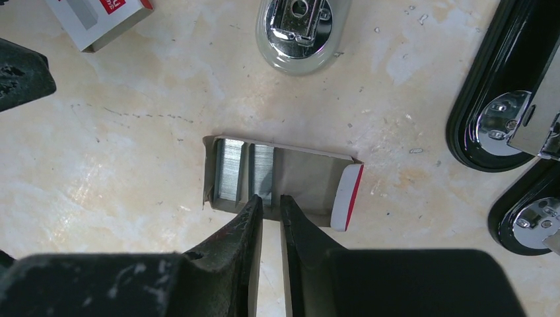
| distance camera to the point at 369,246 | 160 mm |
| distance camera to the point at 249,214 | 111 mm |
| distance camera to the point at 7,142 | 164 mm |
